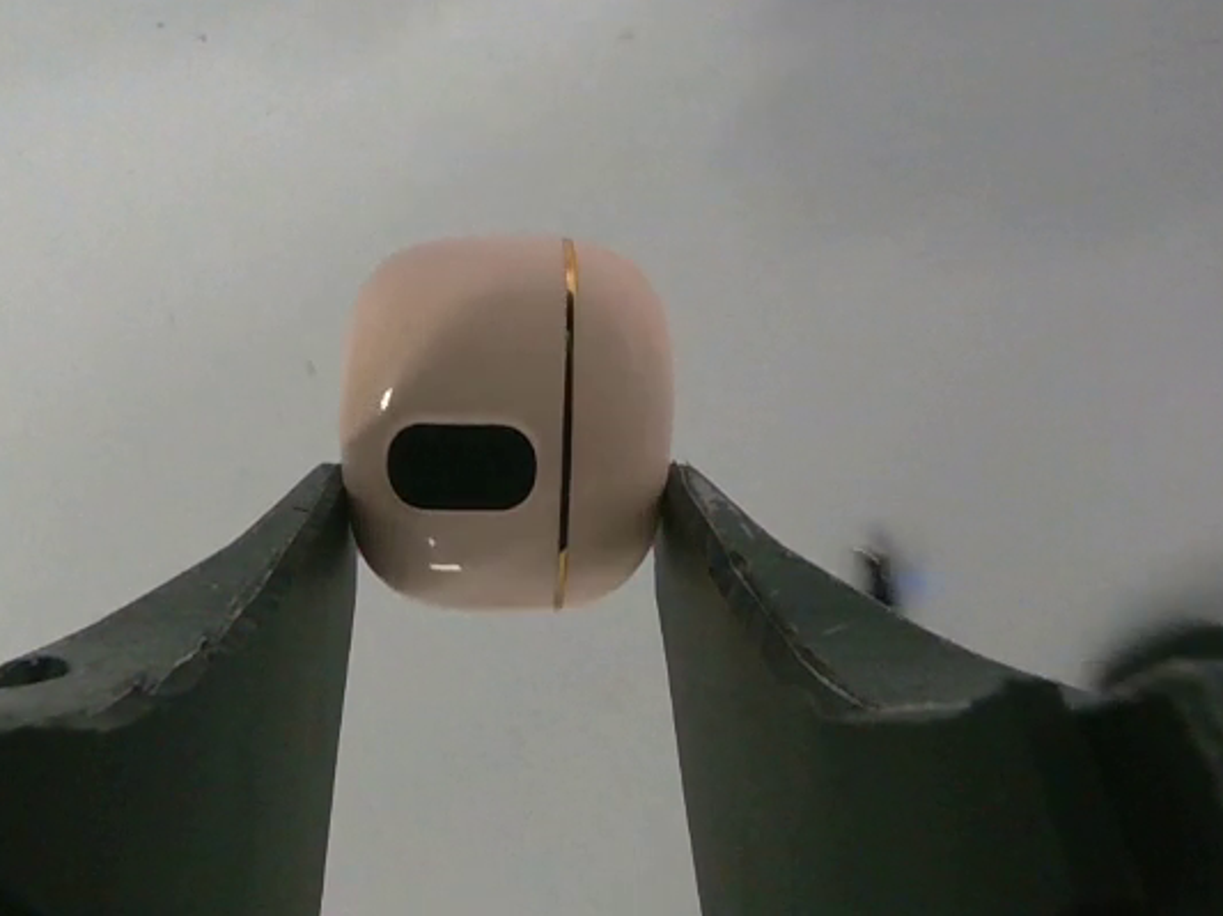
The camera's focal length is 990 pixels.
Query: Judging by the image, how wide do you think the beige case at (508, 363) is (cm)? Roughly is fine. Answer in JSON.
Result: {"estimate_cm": 4}
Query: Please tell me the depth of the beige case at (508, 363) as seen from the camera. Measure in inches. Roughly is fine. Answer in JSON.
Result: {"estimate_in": 5}
